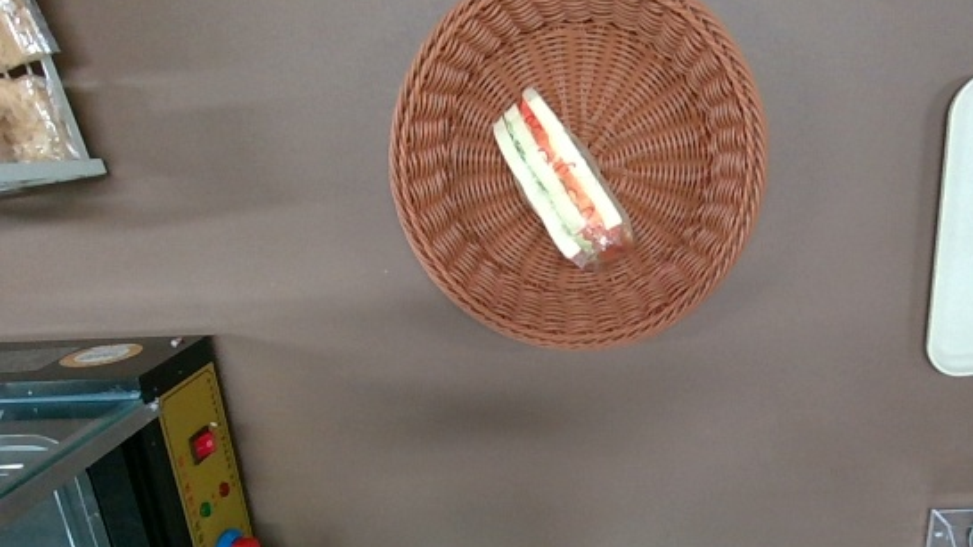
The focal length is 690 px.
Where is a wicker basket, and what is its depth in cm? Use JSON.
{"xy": [581, 152], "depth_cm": 51.2}
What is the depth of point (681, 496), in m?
0.703
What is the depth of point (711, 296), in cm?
63.0
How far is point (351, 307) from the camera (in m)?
0.633
